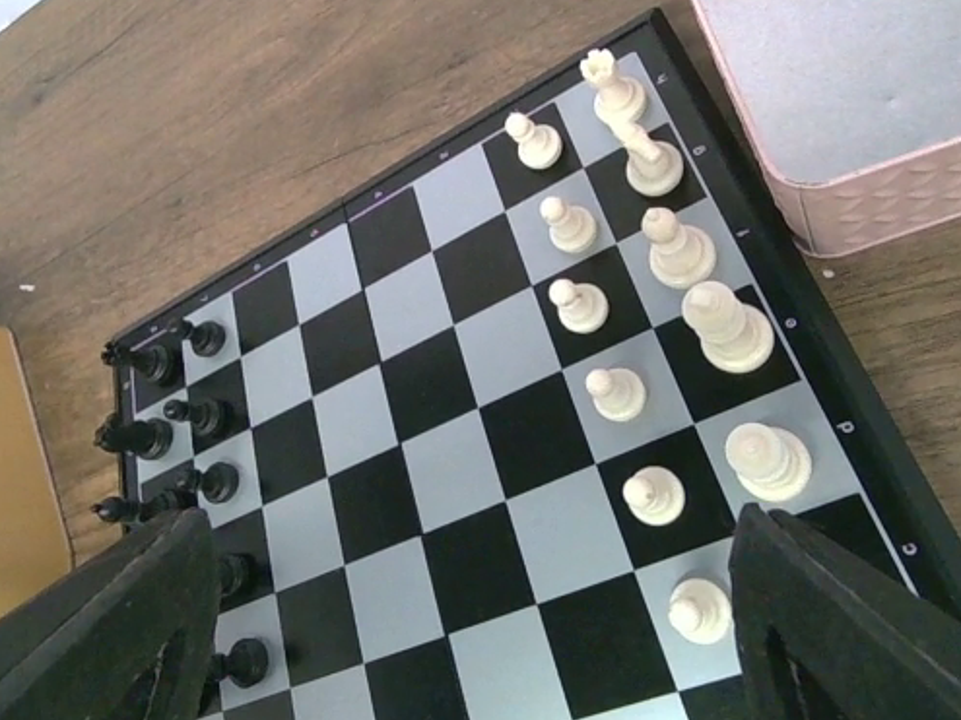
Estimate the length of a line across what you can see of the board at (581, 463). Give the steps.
Actual size ≈ 21.4 cm
Opposite edges: (264, 640), (836, 322)
Size in pixels = √((836 - 264)² + (640 - 322)²) = 654 px
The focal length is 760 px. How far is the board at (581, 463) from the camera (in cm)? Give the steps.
Depth = focal length × actual size / size in pixels = 760 × 21.4 / 654 = 24.9 cm
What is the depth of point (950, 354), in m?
0.20
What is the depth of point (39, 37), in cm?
52.6
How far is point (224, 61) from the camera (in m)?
0.41
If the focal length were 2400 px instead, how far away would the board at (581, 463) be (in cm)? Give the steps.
Depth = focal length × actual size / size in pixels = 2400 × 21.4 / 654 = 78.5 cm
